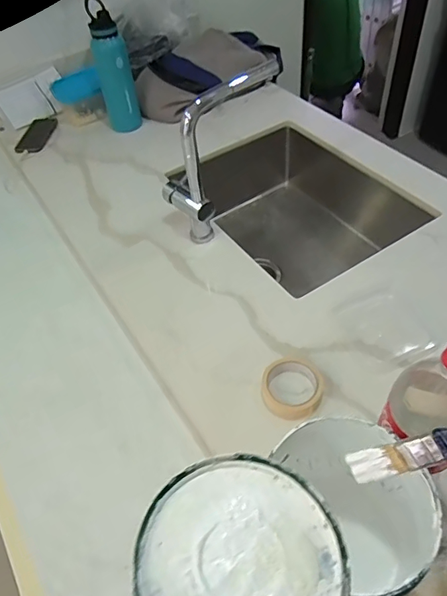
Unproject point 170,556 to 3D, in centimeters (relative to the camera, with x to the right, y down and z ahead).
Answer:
(-4.3, 21.0, 37.3)

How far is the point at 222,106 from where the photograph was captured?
4.520ft

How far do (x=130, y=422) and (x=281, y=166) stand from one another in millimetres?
926

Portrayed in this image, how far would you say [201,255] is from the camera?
1029 mm

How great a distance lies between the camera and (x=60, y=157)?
126.2cm

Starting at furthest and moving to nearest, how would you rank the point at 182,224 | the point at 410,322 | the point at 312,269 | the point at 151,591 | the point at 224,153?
the point at 224,153 > the point at 312,269 > the point at 182,224 > the point at 410,322 > the point at 151,591

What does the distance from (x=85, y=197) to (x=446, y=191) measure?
855mm

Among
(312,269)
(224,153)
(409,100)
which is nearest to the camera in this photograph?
(312,269)

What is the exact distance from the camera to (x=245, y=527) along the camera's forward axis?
0.394 m

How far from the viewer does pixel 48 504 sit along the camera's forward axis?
0.691 m

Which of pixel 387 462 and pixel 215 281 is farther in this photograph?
pixel 215 281

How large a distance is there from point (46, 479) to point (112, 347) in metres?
0.268

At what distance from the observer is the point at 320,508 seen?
0.404 metres

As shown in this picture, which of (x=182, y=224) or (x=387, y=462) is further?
(x=182, y=224)

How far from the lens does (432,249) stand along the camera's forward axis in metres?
0.928

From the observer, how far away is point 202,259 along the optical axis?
1.021 m

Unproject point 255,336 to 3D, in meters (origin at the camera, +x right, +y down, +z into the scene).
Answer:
(0.059, 0.069, 0.831)

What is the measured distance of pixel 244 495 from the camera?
41.1 cm

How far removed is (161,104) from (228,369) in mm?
938

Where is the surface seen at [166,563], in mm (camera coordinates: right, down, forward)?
(-46, 213, 370)

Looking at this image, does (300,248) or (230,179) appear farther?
(230,179)

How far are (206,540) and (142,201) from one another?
3.020ft

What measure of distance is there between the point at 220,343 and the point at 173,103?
872mm
